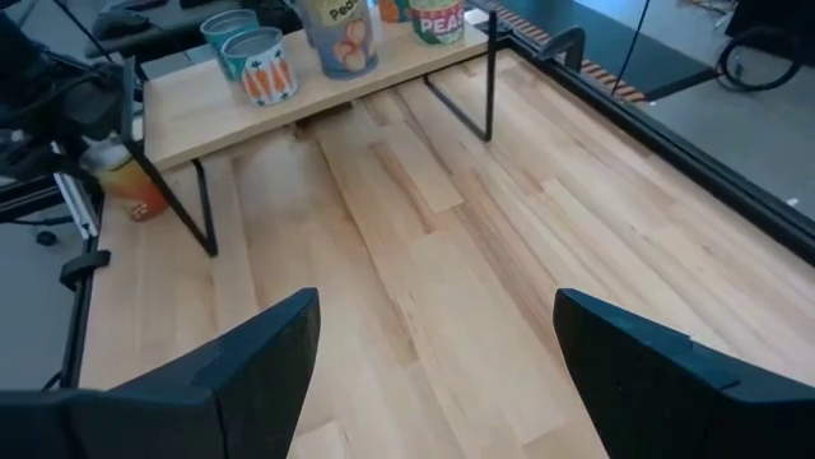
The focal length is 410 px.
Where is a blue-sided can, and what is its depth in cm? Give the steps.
Position in the image: (252, 50)
Endpoints: (248, 32), (272, 103)
Size in pixels = sqrt((272 - 248)**2 + (103 - 32)**2) = 75 px
Physical size ~ 8.0 cm
Depth = focal length * physical size / size in pixels = 410 * 8.0 / 75 = 43.7 cm
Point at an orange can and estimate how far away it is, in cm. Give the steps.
Position in the image: (125, 184)
Endpoints: (95, 145), (153, 216)
Size in pixels = sqrt((153 - 95)**2 + (216 - 145)**2) = 92 px
Physical size ~ 11.9 cm
Depth = focal length * physical size / size in pixels = 410 * 11.9 / 92 = 53.0 cm
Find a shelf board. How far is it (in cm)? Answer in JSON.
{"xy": [201, 116], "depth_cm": 45.4}
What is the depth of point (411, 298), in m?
0.441
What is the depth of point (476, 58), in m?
0.745
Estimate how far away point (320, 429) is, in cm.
36.7
